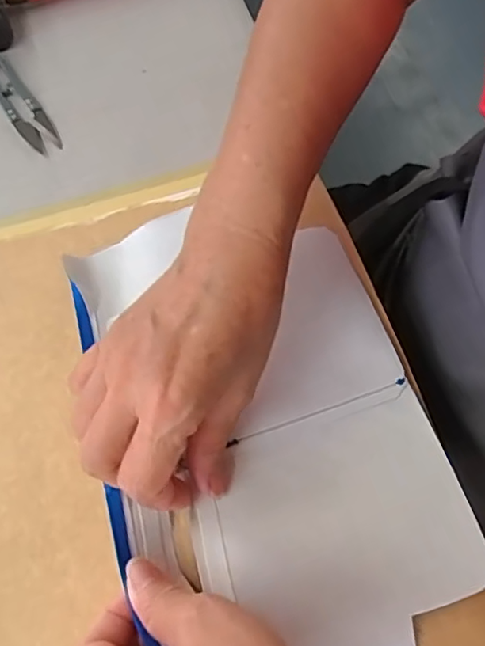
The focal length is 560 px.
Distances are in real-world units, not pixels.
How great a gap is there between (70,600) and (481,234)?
0.846 feet

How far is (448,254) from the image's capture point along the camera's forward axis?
307 mm

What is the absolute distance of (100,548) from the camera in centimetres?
28.9

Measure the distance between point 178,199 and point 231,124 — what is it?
8.8cm

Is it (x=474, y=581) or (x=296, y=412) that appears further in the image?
(x=296, y=412)

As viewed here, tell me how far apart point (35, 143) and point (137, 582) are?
0.947 ft

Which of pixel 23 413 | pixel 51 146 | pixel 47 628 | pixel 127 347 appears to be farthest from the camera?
pixel 51 146

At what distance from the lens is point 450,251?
305mm

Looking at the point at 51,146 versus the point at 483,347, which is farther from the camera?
the point at 51,146

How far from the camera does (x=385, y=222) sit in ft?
1.185

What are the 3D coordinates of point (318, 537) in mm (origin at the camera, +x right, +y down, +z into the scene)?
(38, 106, 278)

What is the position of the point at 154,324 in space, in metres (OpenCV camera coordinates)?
(-0.039, 0.000, 0.252)

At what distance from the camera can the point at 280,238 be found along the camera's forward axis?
26.2 cm

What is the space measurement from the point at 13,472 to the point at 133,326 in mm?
117

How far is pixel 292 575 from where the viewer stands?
270 millimetres

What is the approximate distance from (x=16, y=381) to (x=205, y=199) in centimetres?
15.4

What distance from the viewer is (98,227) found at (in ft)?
1.178

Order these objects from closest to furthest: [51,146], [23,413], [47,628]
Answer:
[47,628] → [23,413] → [51,146]

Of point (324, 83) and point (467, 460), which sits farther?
point (467, 460)

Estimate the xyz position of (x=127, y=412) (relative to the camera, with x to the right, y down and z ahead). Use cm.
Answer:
(-5.1, 3.9, 25.1)

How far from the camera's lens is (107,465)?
25.9 cm

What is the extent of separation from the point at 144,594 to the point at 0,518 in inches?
3.71

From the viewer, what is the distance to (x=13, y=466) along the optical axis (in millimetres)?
306
